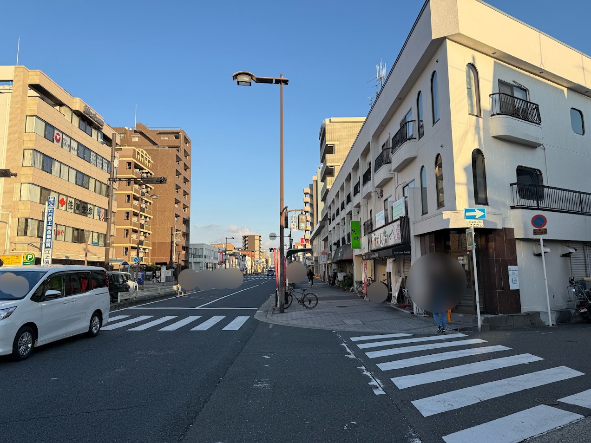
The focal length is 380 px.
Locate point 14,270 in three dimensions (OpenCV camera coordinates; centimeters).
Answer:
(-629, 109, 852)

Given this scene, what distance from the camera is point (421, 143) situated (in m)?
15.4

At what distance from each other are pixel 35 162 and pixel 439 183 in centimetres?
3765

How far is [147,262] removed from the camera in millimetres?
78125

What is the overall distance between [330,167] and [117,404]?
4972 cm

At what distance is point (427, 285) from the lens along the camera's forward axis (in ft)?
36.7

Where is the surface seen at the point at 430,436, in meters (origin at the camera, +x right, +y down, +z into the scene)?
(1.43, 2.27, 4.02)

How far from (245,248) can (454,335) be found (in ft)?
90.8

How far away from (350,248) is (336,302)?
34.0ft

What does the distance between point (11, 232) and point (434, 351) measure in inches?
1540

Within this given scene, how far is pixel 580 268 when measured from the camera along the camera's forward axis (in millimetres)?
14367

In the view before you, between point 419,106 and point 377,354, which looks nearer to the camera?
point 377,354

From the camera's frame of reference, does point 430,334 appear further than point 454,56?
No

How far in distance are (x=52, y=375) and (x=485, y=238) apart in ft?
40.9

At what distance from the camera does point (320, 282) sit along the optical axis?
5516 cm

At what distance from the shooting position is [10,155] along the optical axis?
35.3 meters

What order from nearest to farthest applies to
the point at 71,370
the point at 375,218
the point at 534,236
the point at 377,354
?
the point at 71,370 < the point at 377,354 < the point at 534,236 < the point at 375,218

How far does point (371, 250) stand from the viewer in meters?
22.7

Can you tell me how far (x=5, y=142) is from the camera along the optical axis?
35312 millimetres

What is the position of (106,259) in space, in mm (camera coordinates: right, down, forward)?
(-11732, 2346, 23594)

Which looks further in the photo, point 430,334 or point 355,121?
point 355,121

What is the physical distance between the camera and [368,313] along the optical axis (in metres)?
15.8

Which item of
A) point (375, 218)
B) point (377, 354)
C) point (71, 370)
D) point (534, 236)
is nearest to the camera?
point (71, 370)
